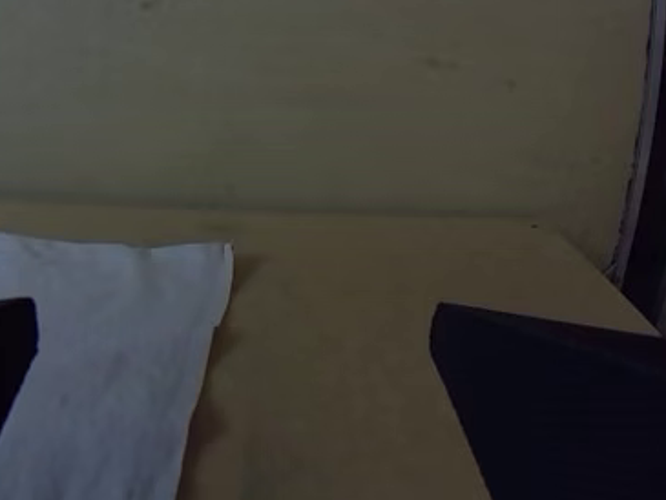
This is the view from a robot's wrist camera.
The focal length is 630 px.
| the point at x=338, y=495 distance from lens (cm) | 26.2 |
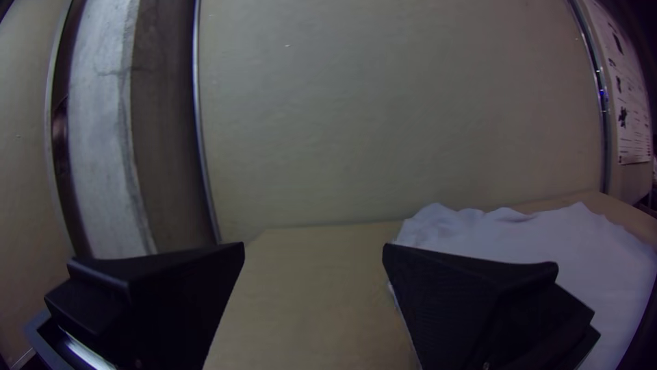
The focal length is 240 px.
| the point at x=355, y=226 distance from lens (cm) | 48.9 |
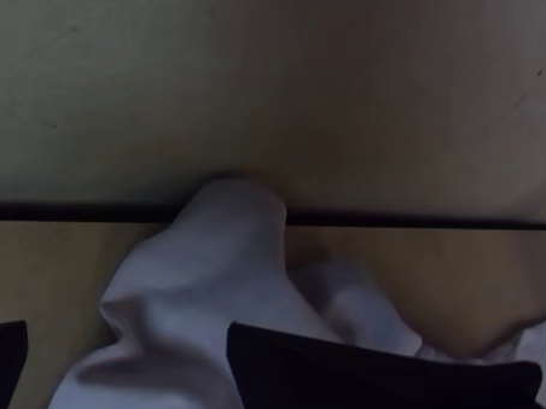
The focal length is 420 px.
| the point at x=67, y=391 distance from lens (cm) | 14.9 |
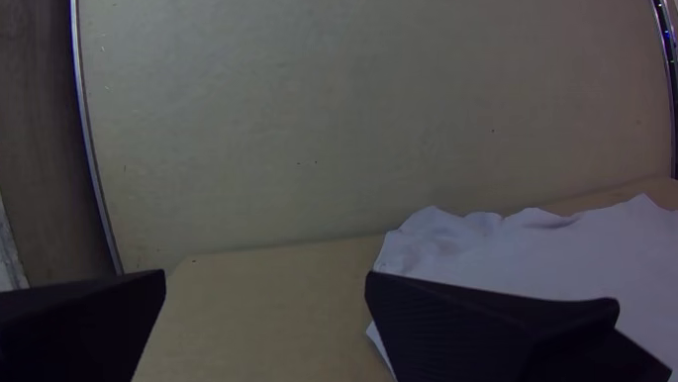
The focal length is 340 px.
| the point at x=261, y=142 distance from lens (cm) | 55.2 |
